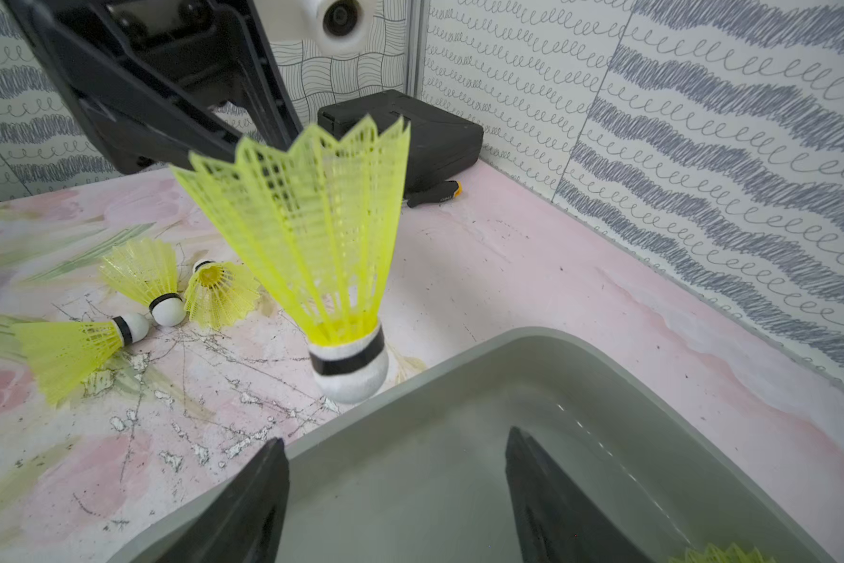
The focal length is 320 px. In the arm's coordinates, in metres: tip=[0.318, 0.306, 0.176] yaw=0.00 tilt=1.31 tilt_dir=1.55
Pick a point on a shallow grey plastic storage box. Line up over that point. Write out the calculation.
Shallow grey plastic storage box: at (397, 492)
Going straight down, the gripper lands at: (372, 561)
Error right in the picture: about 0.015 m
Error up in the picture: about 0.034 m
Picture right, in the arm's axes = (cos(yaw), sin(yaw)) = (cos(0.00), sin(0.00)) = (1.000, 0.000)
Picture up, in the arm's axes = (-sin(yaw), cos(yaw)) = (0.000, 1.000)
Move = error right * picture right + error up * picture up = 0.015 * (1.000, 0.000) + 0.034 * (0.000, 1.000) = (0.015, 0.034) m
New position = tip + move = (0.318, 0.306) + (0.015, 0.034) = (0.333, 0.340) m
Distance to move = sqrt(0.015^2 + 0.034^2) = 0.037 m
Lined up to begin with (within 0.02 m)? 0.037 >= 0.02, so no
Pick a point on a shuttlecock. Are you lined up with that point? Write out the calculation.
Shuttlecock: at (138, 268)
Going straight down, the gripper lands at: (372, 561)
Error right in the picture: about -0.237 m
Error up in the picture: about 0.188 m
Picture right, in the arm's axes = (cos(yaw), sin(yaw)) = (cos(0.00), sin(0.00)) = (1.000, 0.000)
Picture up, in the arm's axes = (-sin(yaw), cos(yaw)) = (0.000, 1.000)
Move = error right * picture right + error up * picture up = -0.237 * (1.000, 0.000) + 0.188 * (0.000, 1.000) = (-0.237, 0.188) m
New position = tip + move = (0.318, 0.306) + (-0.237, 0.188) = (0.081, 0.494) m
Distance to move = sqrt((-0.237)^2 + 0.188^2) = 0.303 m
Lined up (within 0.02 m)? 0.303 >= 0.02, so no
